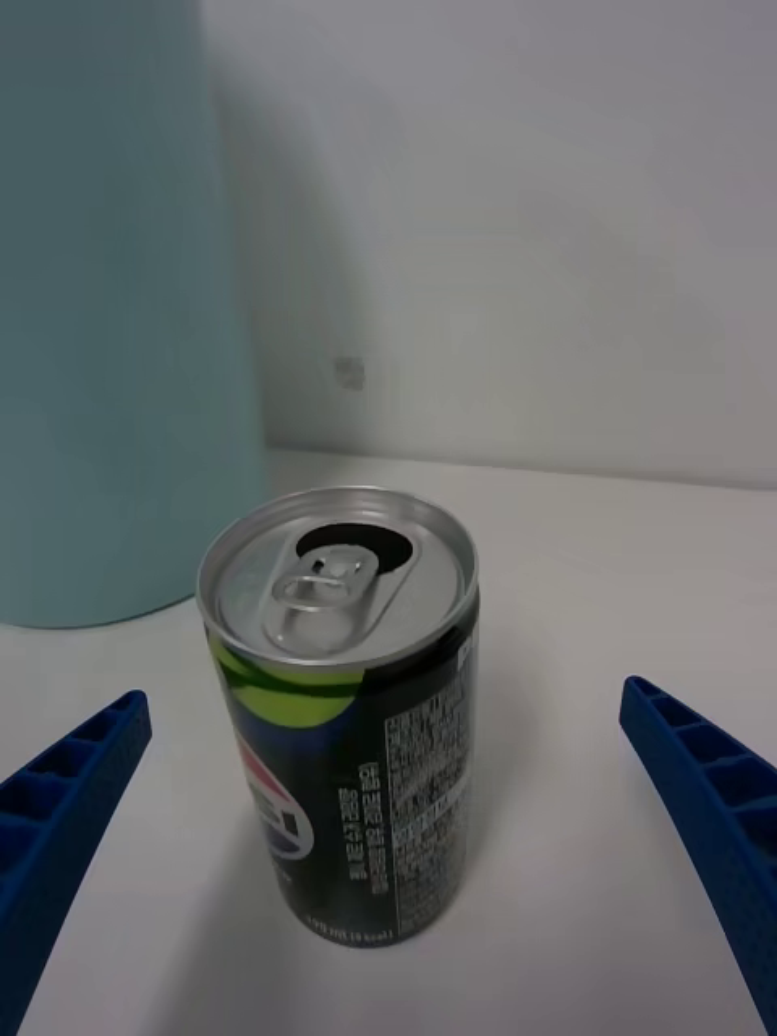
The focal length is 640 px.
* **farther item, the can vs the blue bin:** the blue bin
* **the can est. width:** 0.049 m
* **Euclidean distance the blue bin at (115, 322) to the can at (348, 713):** 0.158 m
